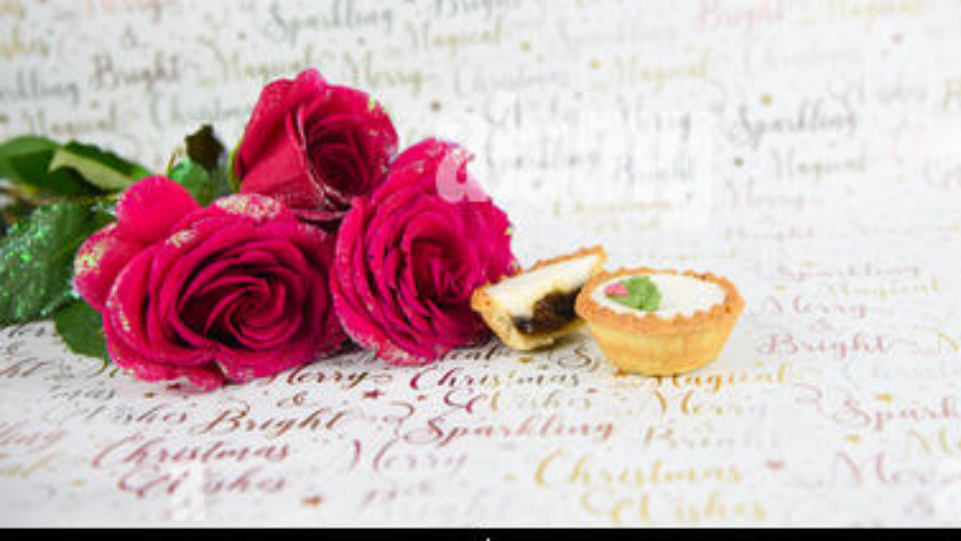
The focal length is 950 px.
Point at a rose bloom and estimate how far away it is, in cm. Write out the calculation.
Location: (207, 287)
Edges: (77, 264), (330, 307)
Span in pixels = √((330 - 77)² + (307 - 264)²) = 257 px
True span ≈ 7.2 cm
Depth = focal length · true span / span in pixels = 950 · 7.2 / 257 = 26.6 cm
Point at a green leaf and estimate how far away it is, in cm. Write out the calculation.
Location: (98, 167)
Edges: (54, 154), (149, 174)
Span in pixels = √((149 - 54)² + (174 - 154)²) = 97 px
True span ≈ 3.7 cm
Depth = focal length · true span / span in pixels = 950 · 3.7 / 97 = 36.2 cm
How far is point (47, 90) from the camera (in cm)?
43.9
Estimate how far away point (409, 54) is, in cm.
43.0
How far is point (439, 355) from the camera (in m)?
0.295
